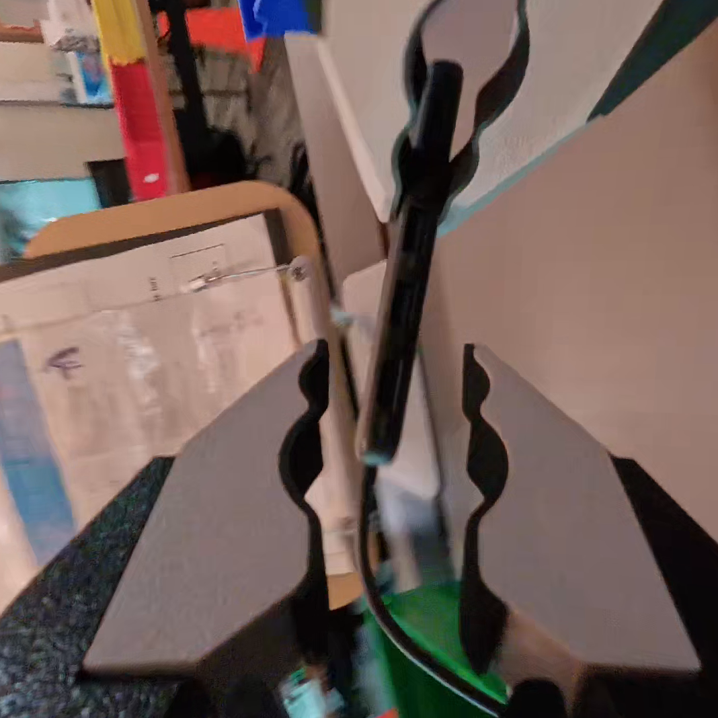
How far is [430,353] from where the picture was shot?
17.99 inches

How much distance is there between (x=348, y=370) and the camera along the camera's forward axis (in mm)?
653

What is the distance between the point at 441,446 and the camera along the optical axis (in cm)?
47.3

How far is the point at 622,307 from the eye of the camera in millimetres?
257

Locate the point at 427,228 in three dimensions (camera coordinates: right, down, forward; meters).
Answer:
(0.021, -0.036, 0.159)

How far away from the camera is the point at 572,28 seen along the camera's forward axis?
11.2cm

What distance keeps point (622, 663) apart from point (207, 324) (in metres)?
0.41

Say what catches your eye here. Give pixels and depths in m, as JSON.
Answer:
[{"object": "printed sheet", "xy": [67, 423], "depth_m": 0.455}, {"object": "hub", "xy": [416, 248], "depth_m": 0.158}, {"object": "green bin", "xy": [436, 626], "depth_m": 0.333}]

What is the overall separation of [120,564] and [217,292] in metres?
0.37

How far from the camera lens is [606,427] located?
278 millimetres

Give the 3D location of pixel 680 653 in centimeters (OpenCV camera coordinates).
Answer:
(3.9, 3.5, 5.9)

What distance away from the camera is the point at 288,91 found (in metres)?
3.06

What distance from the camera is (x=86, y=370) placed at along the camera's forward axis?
1.477 ft
